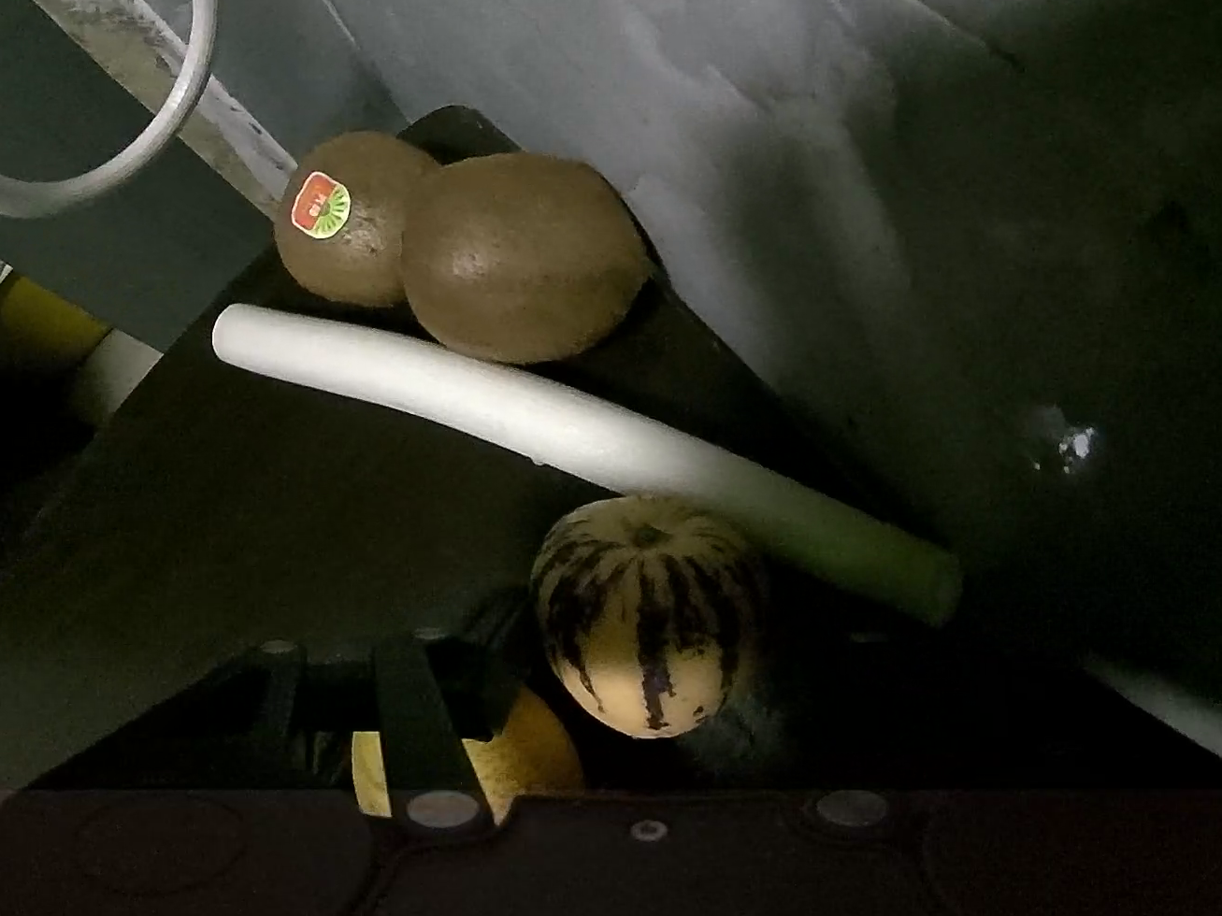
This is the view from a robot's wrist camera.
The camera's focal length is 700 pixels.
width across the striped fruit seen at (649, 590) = 1.8 inches
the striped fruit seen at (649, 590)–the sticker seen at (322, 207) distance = 5.9 inches
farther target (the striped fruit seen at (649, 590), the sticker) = The sticker
